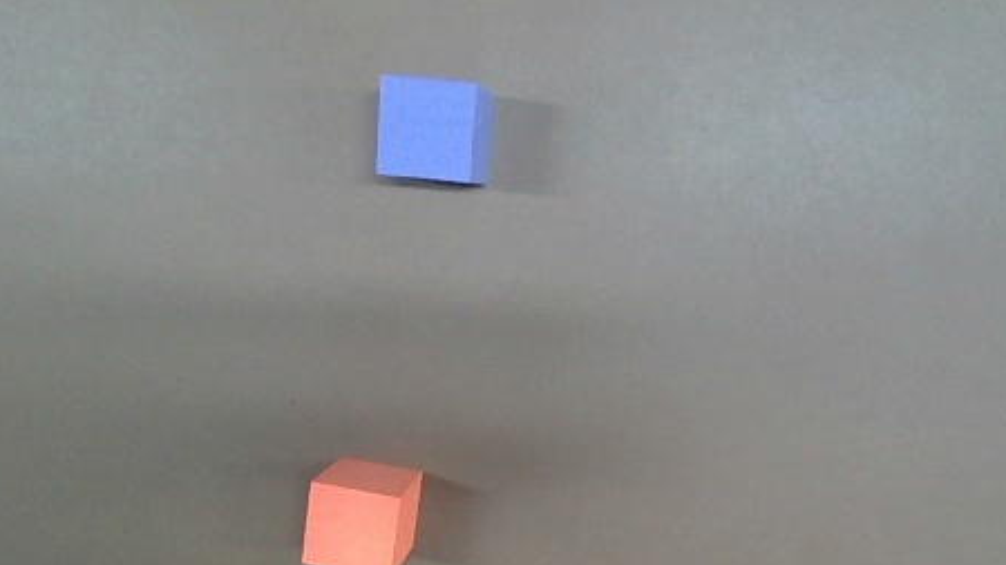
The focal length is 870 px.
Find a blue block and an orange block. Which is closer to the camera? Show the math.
Blue block: pixel (437, 121), depth: about 52.5 cm
Orange block: pixel (361, 516), depth: about 57.7 cm
Depths: 52.5 < 57.7
Closer: blue block
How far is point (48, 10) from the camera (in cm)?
58.6
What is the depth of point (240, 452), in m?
0.639
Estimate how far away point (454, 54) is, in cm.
57.4
